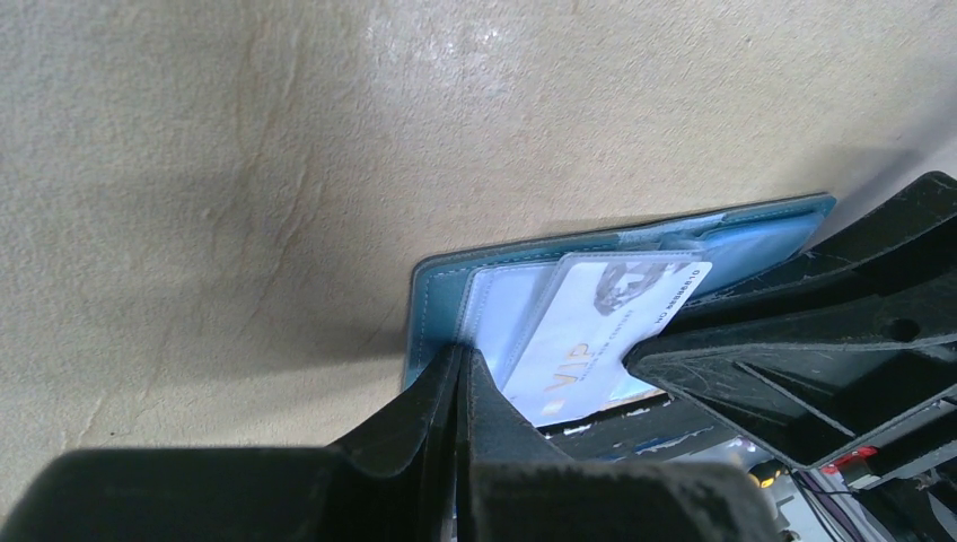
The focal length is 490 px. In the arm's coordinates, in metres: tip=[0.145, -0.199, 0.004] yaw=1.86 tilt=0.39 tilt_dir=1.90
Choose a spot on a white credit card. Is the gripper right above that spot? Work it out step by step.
White credit card: pixel (616, 294)
Going straight down, the gripper lands at: (455, 345)
Gap right in the image ≈ 0.048 m
Gap up in the image ≈ 0.015 m
Image right, in the arm's axes = (cos(yaw), sin(yaw)) = (cos(1.86), sin(1.86)) = (-0.285, 0.958)
Image up, in the arm's axes = (-sin(yaw), cos(yaw)) = (-0.958, -0.285)
Move = gap right × image right + gap up × image up = 0.048 × (-0.285, 0.958) + 0.015 × (-0.958, -0.285) = (-0.028, 0.042) m
Goal = tip + move = (0.145, -0.199) + (-0.028, 0.042) = (0.117, -0.157) m
Distance to move = √((-0.028)² + 0.042²) = 0.050 m
Lined up (within 0.02 m)? 0.050 ≥ 0.02, so no
